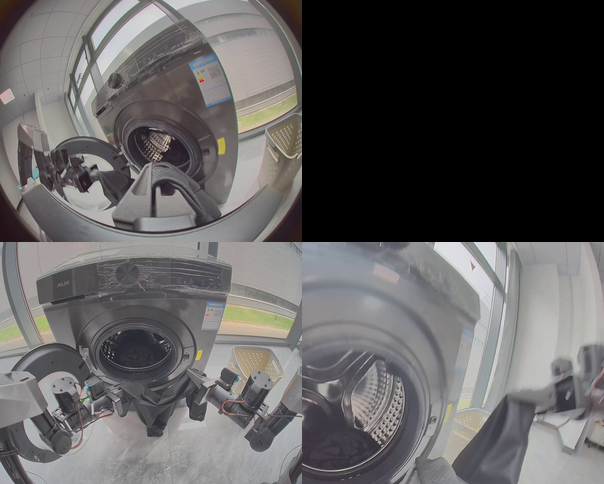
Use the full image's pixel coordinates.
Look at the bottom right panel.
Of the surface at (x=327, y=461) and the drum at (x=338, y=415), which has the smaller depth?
The nearer one is the surface at (x=327, y=461).
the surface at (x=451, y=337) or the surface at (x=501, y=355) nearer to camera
Should be the surface at (x=451, y=337).
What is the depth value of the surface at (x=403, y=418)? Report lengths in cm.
Looks like 30.6 cm.
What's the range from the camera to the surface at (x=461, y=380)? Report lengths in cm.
Looks like 38.7 cm.
